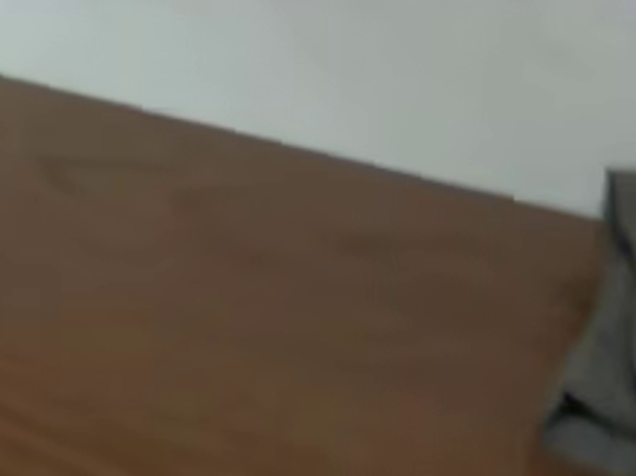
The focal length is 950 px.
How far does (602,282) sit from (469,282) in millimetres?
80

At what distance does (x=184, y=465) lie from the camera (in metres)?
0.407

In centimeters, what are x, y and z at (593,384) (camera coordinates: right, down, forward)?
(12.4, 6.5, 42.9)

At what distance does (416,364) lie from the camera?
1.565 ft

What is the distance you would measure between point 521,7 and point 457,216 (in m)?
0.136

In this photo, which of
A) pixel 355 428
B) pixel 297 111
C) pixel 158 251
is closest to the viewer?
pixel 355 428

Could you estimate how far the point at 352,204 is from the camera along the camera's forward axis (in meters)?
0.600

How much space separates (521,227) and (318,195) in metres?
0.130

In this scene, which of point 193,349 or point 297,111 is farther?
point 297,111

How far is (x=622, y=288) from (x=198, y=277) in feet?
0.742

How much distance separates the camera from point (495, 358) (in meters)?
0.488

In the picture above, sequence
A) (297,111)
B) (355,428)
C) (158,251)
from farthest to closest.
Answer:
(297,111)
(158,251)
(355,428)

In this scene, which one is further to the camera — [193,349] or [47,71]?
[47,71]

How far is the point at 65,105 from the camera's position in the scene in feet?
2.201

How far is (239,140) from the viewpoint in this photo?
65.7 cm

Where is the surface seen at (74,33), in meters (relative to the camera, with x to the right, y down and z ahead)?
(-0.176, -0.149, 0.673)

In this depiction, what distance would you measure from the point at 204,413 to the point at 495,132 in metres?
0.285

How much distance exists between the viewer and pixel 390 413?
0.448 metres

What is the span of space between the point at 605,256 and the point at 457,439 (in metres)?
0.172

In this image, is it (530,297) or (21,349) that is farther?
(530,297)

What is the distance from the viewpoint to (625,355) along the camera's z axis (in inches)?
17.50

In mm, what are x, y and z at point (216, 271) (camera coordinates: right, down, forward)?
(-56, 18, 525)

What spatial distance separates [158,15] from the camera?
645 mm
